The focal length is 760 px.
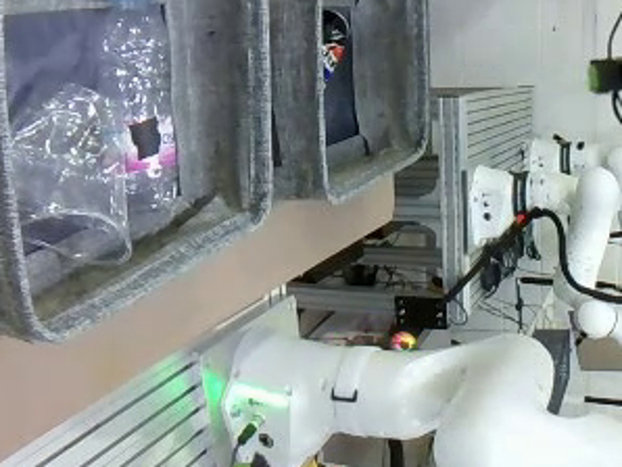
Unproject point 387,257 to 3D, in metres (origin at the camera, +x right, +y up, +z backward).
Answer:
(0.276, -0.087, -2.757)

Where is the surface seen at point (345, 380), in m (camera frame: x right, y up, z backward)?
(0.039, -0.176, -0.896)

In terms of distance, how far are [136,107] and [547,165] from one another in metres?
2.051

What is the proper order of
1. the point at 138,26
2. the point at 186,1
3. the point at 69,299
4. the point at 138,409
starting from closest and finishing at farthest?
1. the point at 69,299
2. the point at 138,26
3. the point at 186,1
4. the point at 138,409

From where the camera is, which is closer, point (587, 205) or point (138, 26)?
point (138, 26)

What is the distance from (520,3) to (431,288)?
77.87 inches

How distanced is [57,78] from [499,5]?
3.364 m

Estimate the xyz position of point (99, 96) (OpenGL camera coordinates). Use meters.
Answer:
(-0.143, 0.091, -0.491)

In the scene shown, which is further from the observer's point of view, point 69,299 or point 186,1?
point 186,1

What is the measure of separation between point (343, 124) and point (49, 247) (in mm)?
481

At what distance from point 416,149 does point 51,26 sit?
0.552m

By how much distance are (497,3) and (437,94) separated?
1.760m

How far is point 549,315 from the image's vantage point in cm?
260.2

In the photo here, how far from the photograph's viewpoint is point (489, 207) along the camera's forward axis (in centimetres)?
197.2

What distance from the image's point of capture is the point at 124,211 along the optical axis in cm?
51.0

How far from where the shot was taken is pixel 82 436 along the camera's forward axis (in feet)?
2.427

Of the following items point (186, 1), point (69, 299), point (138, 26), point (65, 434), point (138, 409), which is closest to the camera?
point (69, 299)

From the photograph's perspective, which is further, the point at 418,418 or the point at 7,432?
the point at 418,418

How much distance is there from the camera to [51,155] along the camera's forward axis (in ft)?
1.506

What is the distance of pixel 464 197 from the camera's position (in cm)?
193.8

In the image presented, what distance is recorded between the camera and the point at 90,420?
0.753m

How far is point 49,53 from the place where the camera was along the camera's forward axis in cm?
48.4

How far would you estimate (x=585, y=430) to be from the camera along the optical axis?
0.768 meters
